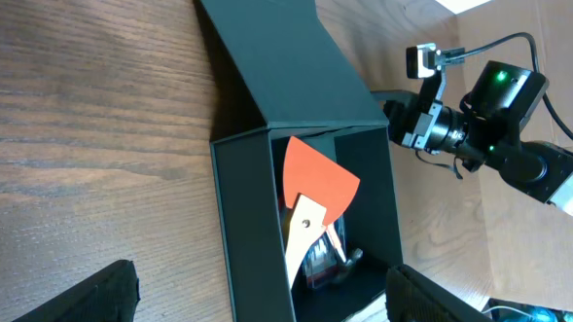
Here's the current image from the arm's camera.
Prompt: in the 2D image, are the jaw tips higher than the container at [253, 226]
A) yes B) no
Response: B)

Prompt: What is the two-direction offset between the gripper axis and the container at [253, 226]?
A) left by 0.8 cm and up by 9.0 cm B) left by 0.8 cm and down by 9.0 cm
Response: B)

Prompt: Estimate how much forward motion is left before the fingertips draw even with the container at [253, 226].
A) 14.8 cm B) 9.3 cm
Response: A)

